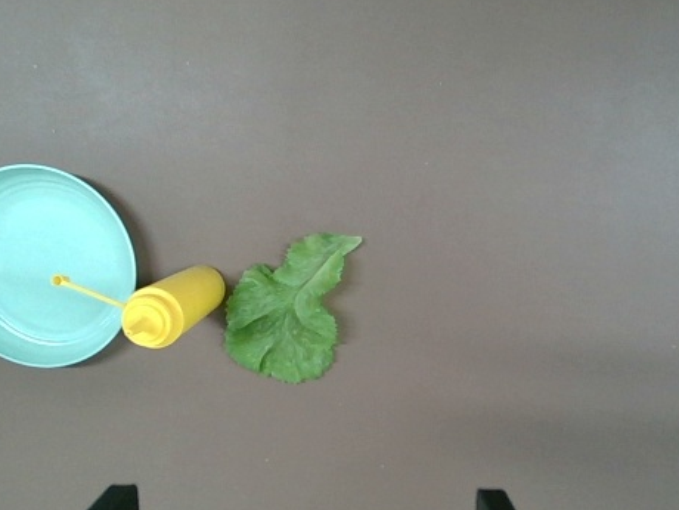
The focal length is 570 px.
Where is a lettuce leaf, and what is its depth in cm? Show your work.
Pixel: (279, 327)
Endpoints: (269, 376), (301, 240)
Size in the image = sqrt((301 - 269)^2 + (376 - 240)^2) = 140 px
Real size ≈ 14.1 cm
Depth = focal length * real size / size in the image = 570 * 14.1 / 140 = 57.4 cm
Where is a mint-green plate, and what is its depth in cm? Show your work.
Pixel: (27, 223)
Endpoints: (3, 356), (66, 173)
Size in the image = sqrt((66 - 3)^2 + (356 - 173)^2) = 194 px
Real size ≈ 19.6 cm
Depth = focal length * real size / size in the image = 570 * 19.6 / 194 = 57.6 cm
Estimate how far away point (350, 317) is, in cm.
56.9
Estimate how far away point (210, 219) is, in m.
0.56
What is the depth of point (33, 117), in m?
0.55
